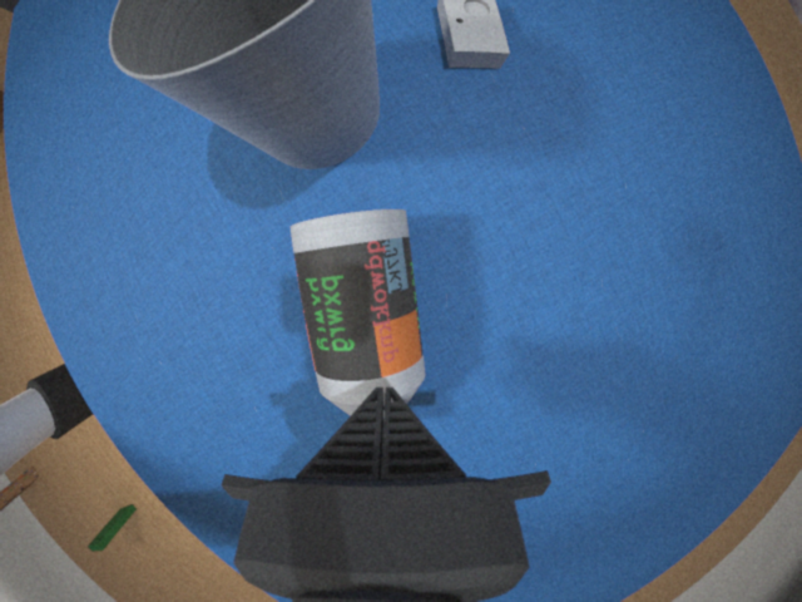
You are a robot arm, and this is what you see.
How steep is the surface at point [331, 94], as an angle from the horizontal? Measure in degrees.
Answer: approximately 89 degrees
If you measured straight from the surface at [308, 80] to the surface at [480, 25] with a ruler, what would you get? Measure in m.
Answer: approximately 0.164 m
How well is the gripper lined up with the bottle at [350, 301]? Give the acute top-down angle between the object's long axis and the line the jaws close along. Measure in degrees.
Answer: approximately 85 degrees
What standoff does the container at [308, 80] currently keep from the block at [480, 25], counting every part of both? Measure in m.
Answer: approximately 0.056 m
